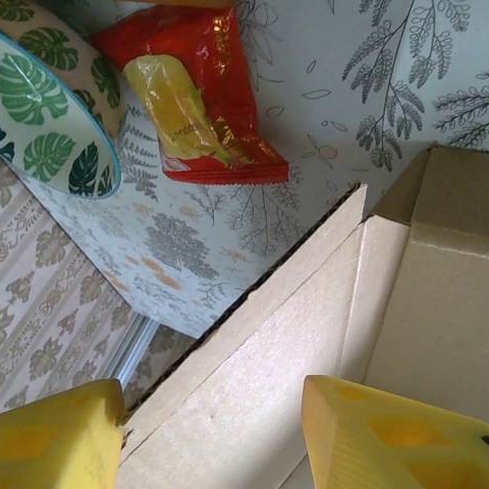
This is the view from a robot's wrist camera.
1. Measuring x from the photo's centre, increasing to the right, is the leaf-patterned bowl at (12, 99)'s horizontal error negative or positive?
negative
2. If you stood in front of the camera facing into its lens, which hand would be on the side of the leaf-patterned bowl at (12, 99): left or right?
right
